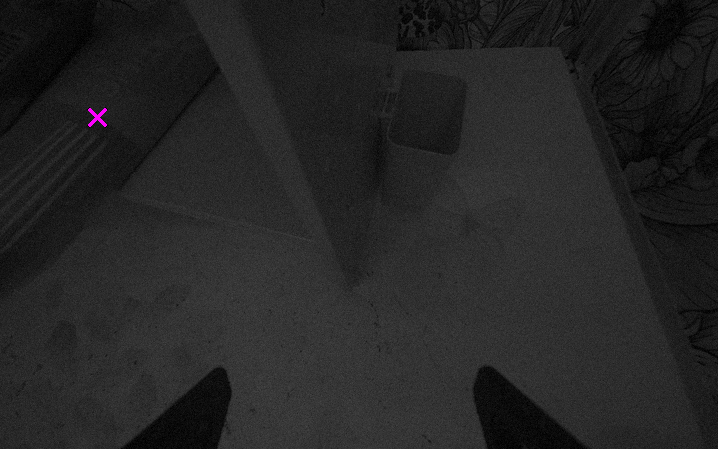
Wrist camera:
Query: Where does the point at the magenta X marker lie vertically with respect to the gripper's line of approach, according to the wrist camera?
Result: up by 7.9 centimetres
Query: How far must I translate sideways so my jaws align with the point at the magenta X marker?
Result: left by 16.7 centimetres
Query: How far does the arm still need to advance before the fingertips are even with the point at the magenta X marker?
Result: 12.4 centimetres
